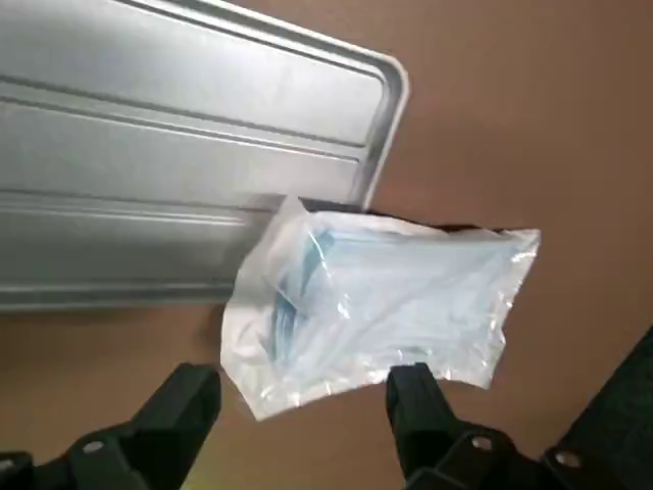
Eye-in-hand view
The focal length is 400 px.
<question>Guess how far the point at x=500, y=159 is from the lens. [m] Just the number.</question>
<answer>0.276</answer>
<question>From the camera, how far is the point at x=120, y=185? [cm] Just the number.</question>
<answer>18.3</answer>
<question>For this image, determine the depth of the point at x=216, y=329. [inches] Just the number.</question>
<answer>9.8</answer>
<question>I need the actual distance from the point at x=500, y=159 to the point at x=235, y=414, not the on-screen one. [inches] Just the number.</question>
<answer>10.6</answer>
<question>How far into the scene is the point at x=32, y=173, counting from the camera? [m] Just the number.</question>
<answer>0.167</answer>
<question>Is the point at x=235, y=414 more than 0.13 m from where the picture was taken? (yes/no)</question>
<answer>yes</answer>
